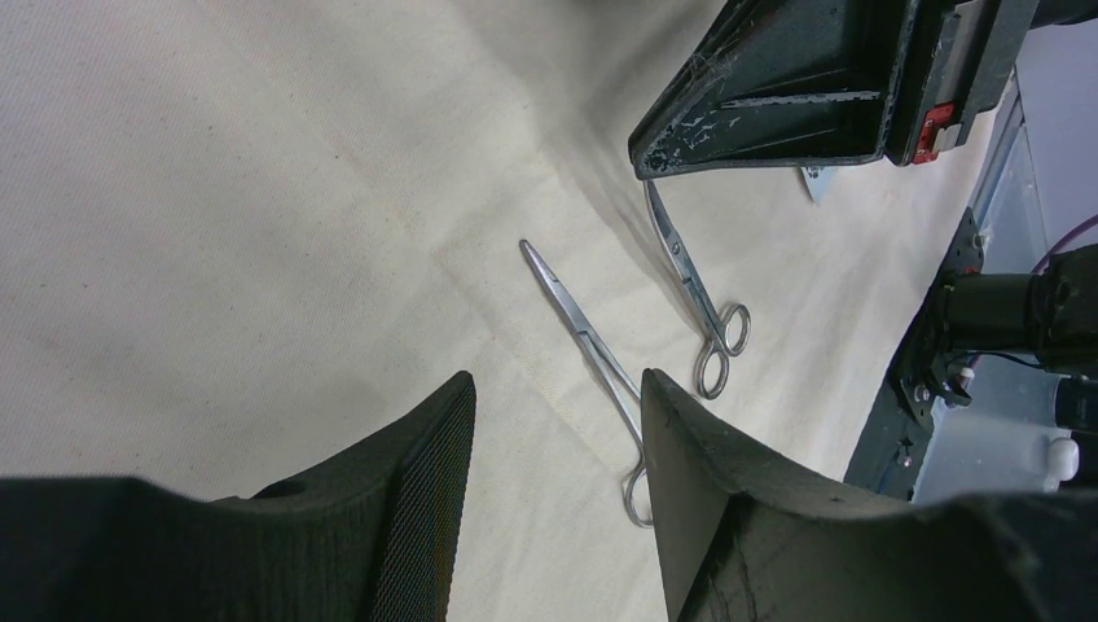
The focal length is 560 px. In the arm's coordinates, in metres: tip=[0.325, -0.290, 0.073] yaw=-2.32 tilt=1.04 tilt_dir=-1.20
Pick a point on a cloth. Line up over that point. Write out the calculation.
Cloth: at (288, 165)
Where the gripper would land: (463, 369)
Offset right in the picture ~ -0.058 m
Offset up in the picture ~ 0.059 m
Picture right, in the arm's axes = (cos(yaw), sin(yaw)) = (cos(-2.32), sin(-2.32)) = (-0.681, -0.732)
Picture up, in the arm's axes = (-sin(yaw), cos(yaw)) = (0.732, -0.681)
Move = offset right * picture right + offset up * picture up = -0.058 * (-0.681, -0.732) + 0.059 * (0.732, -0.681) = (0.083, 0.002) m
New position = tip + move = (0.325, -0.290) + (0.083, 0.002) = (0.408, -0.288) m
Length of the move = sqrt(0.083**2 + 0.002**2) = 0.083 m
Lined up before moving (within 0.02 m)? 0.083 >= 0.02, so no
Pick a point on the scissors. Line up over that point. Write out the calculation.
Scissors: at (719, 349)
Where the gripper would land: (463, 369)
Offset right in the picture ~ 0.145 m
Offset up in the picture ~ 0.003 m
Picture right, in the arm's axes = (cos(yaw), sin(yaw)) = (cos(-2.32), sin(-2.32)) = (-0.681, -0.732)
Picture up, in the arm's axes = (-sin(yaw), cos(yaw)) = (0.732, -0.681)
Move = offset right * picture right + offset up * picture up = 0.145 * (-0.681, -0.732) + 0.003 * (0.732, -0.681) = (-0.097, -0.108) m
New position = tip + move = (0.325, -0.290) + (-0.097, -0.108) = (0.228, -0.398) m
Length of the move = sqrt((-0.097)**2 + (-0.108)**2) = 0.145 m
Lined up before moving (within 0.02 m)? 0.145 >= 0.02, so no
